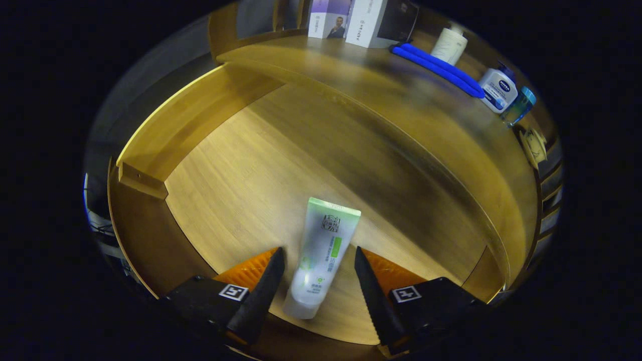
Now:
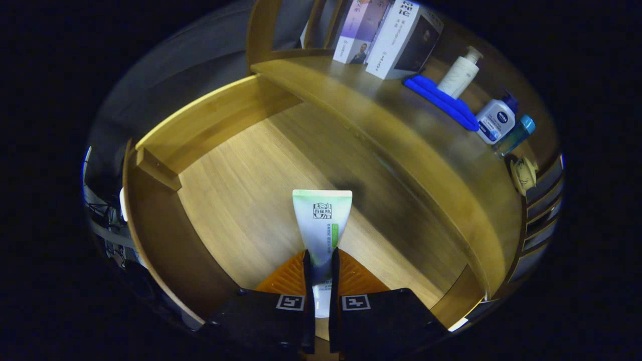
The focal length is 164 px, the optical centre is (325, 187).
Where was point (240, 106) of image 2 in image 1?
[213, 98]
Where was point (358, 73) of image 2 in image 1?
[339, 46]
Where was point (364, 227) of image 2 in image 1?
[370, 219]
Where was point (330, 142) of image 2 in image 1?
[317, 122]
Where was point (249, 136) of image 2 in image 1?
[228, 128]
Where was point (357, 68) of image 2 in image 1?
[337, 42]
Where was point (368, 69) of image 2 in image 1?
[348, 39]
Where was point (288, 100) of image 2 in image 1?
[266, 85]
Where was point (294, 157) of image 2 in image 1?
[277, 143]
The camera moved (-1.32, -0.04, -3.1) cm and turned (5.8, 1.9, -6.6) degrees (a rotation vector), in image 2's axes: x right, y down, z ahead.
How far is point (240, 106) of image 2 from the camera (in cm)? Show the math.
Match in image 1: (213, 98)
Lens distortion: too large to triangulate
Estimated depth ≈ 18.4 cm
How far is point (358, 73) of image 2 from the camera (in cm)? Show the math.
Match in image 1: (339, 46)
Lens distortion: too large to triangulate
Estimated depth ≈ 16.9 cm
